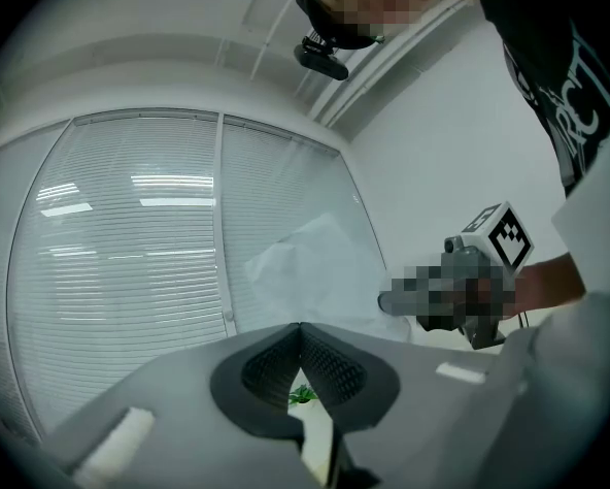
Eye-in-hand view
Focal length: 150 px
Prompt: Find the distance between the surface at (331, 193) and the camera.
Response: Around 107.2 cm.

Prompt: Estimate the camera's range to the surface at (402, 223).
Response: Around 111.4 cm.

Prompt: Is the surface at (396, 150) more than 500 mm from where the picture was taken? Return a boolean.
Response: True

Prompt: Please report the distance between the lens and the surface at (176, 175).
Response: Around 54.2 cm.

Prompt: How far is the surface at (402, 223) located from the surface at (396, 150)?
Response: Around 66.8 cm.

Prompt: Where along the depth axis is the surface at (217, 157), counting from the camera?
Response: Around 68.1 cm.

